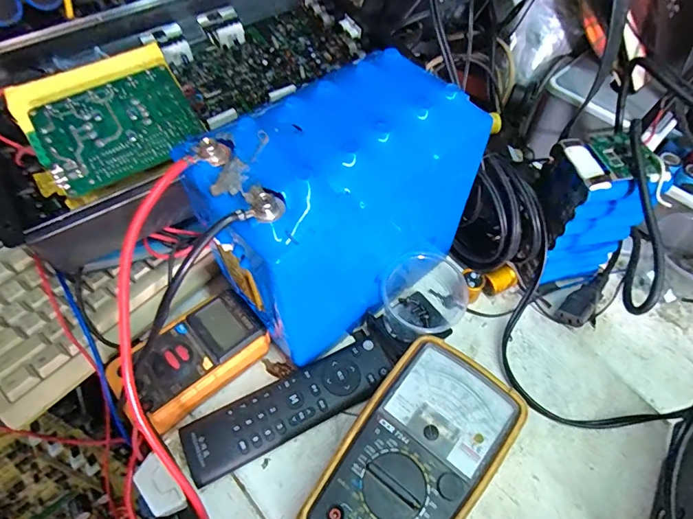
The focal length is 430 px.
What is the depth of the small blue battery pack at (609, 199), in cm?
36.1
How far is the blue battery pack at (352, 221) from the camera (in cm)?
31.8
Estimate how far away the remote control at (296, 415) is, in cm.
32.8
